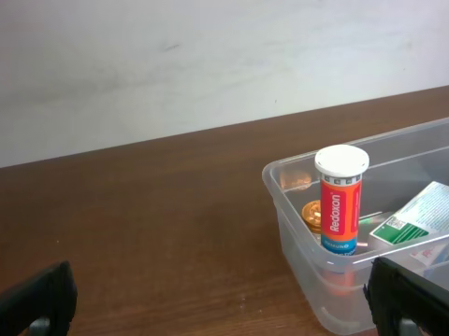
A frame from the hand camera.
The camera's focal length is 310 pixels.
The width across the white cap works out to 3.4 centimetres.
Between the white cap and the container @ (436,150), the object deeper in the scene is the container.
